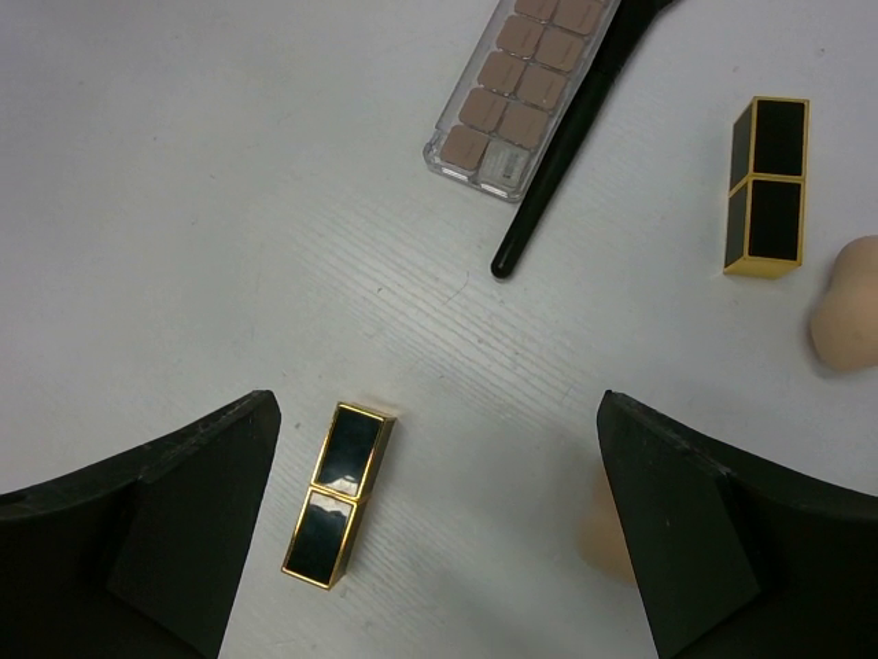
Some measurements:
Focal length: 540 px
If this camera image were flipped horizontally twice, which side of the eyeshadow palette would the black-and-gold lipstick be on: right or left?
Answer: left
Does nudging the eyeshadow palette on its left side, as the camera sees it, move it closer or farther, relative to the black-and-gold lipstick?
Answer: farther
